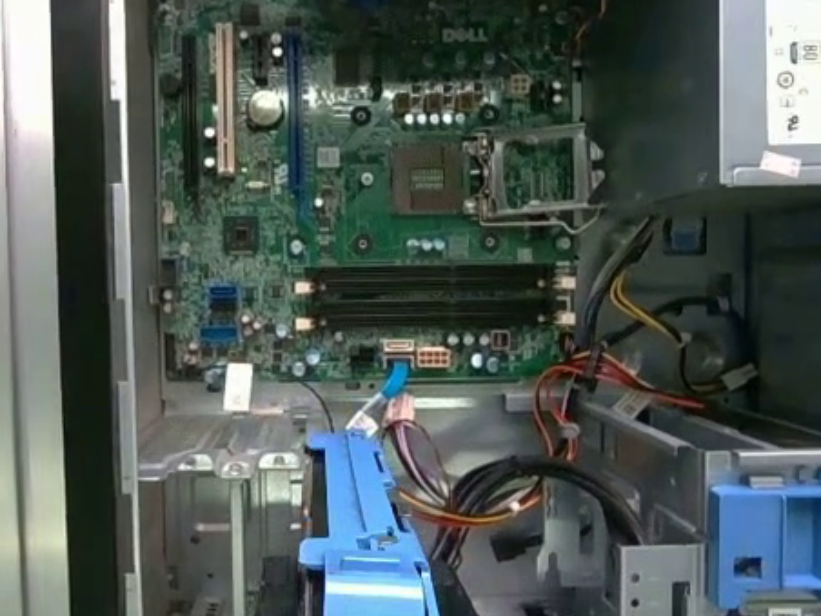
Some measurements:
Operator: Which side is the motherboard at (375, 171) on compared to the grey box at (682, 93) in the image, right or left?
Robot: Left.
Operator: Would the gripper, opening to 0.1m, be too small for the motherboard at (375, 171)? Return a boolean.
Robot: True
